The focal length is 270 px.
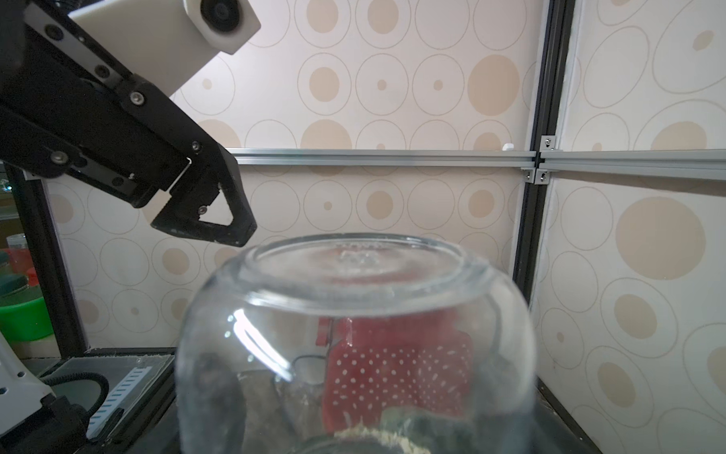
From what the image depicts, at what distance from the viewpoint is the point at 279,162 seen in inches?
20.45

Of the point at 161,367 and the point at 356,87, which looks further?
the point at 161,367

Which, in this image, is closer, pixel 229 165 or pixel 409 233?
pixel 229 165

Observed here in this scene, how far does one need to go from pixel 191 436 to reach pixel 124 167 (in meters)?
0.155

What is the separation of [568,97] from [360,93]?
0.392 metres

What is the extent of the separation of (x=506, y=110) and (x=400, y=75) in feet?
0.755

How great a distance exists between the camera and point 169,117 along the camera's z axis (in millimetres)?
161

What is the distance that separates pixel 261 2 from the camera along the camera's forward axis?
0.481 m

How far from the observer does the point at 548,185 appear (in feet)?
1.848

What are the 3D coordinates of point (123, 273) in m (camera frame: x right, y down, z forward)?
(-0.528, 0.095, 0.585)

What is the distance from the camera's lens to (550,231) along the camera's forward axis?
1.845 ft

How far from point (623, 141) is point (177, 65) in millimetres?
568

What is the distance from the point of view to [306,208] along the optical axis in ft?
1.889

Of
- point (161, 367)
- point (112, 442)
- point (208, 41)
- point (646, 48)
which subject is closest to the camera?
point (208, 41)

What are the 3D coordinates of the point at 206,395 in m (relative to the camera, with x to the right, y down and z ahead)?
(-0.048, 0.048, 0.082)

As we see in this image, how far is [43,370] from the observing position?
55.8cm

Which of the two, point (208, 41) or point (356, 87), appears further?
point (356, 87)

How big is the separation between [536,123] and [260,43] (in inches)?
21.99

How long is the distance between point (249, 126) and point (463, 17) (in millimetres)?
455

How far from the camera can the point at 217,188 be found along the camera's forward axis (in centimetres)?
19.1

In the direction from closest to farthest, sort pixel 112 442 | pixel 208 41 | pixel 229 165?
pixel 208 41, pixel 229 165, pixel 112 442

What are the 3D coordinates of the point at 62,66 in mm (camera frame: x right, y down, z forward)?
(-140, -70, 122)

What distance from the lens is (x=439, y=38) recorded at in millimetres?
516
